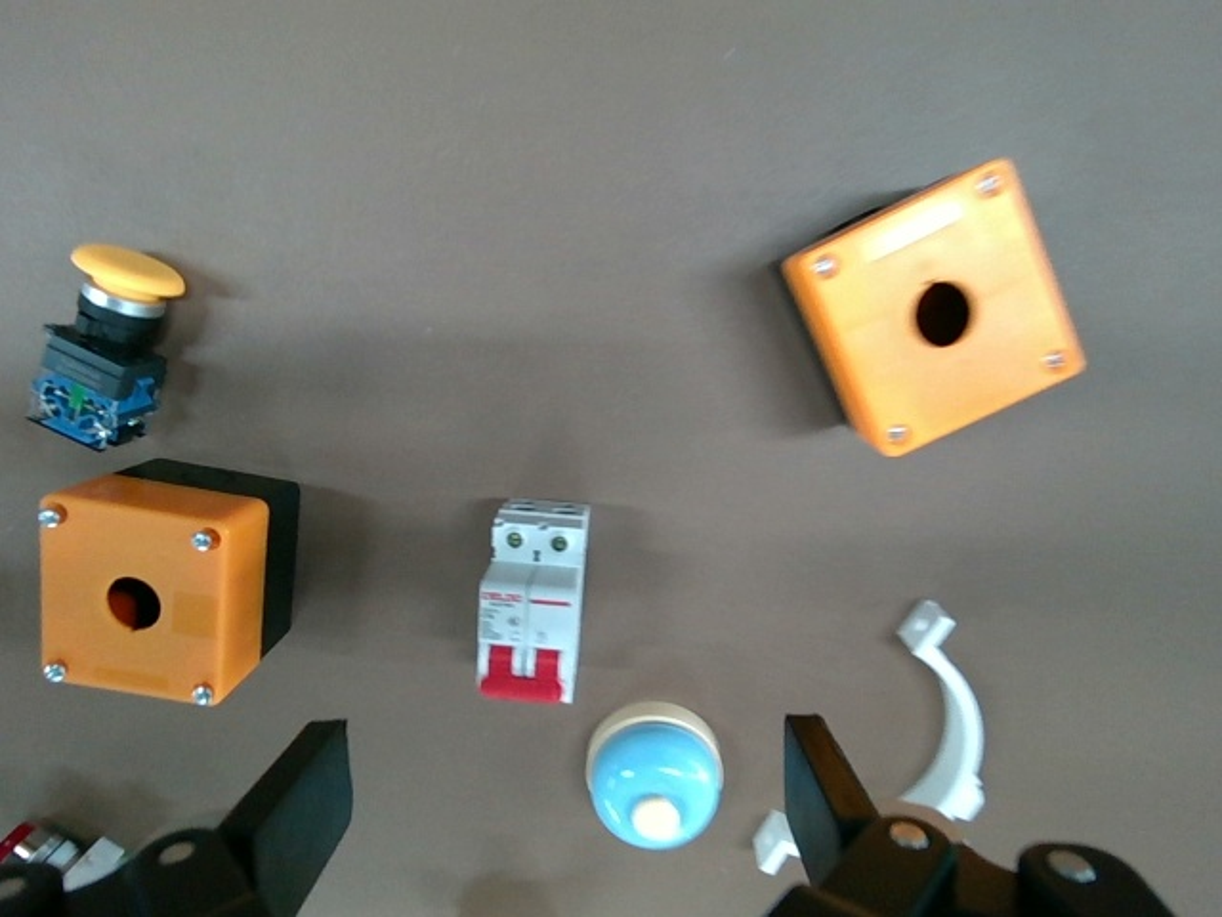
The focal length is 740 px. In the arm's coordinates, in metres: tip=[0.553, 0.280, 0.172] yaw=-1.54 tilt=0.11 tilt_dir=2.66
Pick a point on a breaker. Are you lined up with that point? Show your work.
Breaker: at (531, 587)
Where the gripper would land: (608, 513)
Error right in the picture ≈ -0.025 m
Error up in the picture ≈ -0.011 m
Picture right, in the arm's axes = (cos(yaw), sin(yaw)) = (cos(-1.54), sin(-1.54)) = (0.031, -1.000)
Picture up, in the arm's axes = (-sin(yaw), cos(yaw)) = (1.000, 0.031)
Move = error right × picture right + error up × picture up = -0.025 × (0.031, -1.000) + (-0.011) × (1.000, 0.031) = (-0.012, 0.025) m
Target = tip + move = (0.553, 0.280) + (-0.012, 0.025) = (0.541, 0.305) m
Length of the move = √((-0.012)² + 0.025²) = 0.028 m
Lined up (within 0.02 m)? 0.028 ≥ 0.02, so no
